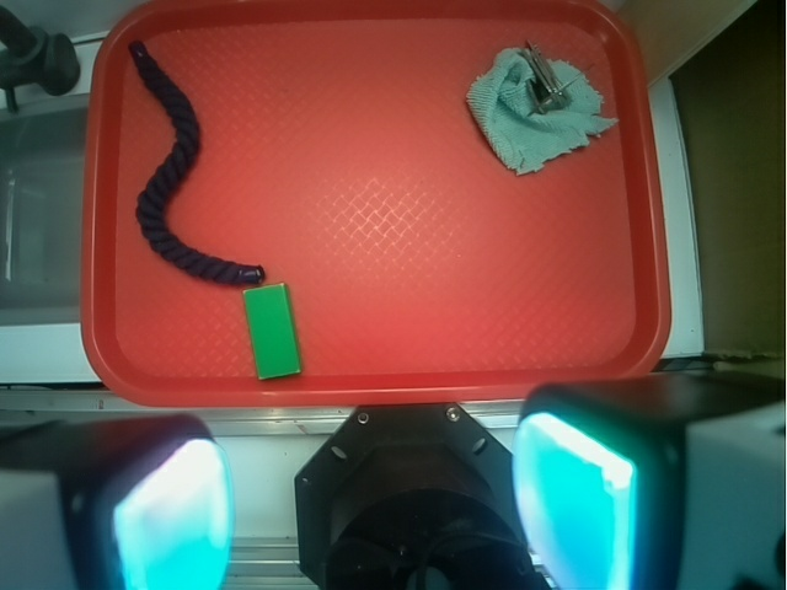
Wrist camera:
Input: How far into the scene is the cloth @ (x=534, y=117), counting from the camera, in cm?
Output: 28.1
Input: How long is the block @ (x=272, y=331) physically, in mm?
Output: 61
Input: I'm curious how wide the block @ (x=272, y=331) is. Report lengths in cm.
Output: 3.0
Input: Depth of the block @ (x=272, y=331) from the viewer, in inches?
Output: 10.6
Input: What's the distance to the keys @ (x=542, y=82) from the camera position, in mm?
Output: 281
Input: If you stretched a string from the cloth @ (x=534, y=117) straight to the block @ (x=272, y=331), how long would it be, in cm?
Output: 23.6
